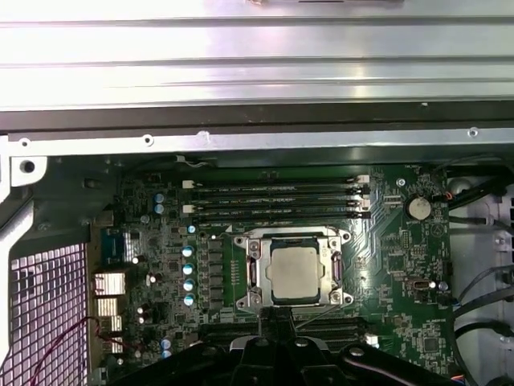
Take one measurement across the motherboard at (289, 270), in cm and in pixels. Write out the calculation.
Real size ≈ 30.0 cm
Opposite edges: (98, 272), (451, 269)
Apparent size = sqrt((451 - 98)^2 + (272 - 269)^2) = 353 px
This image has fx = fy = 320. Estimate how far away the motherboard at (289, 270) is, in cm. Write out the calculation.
Distance = focal length * real size / apparent size = 320 * 30.0 / 353 = 27.2 cm
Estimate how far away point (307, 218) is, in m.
0.280
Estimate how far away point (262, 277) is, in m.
0.272
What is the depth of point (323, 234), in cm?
27.9
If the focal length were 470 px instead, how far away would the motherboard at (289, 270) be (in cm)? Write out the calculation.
Distance = focal length * real size / apparent size = 470 * 30.0 / 353 = 39.9 cm
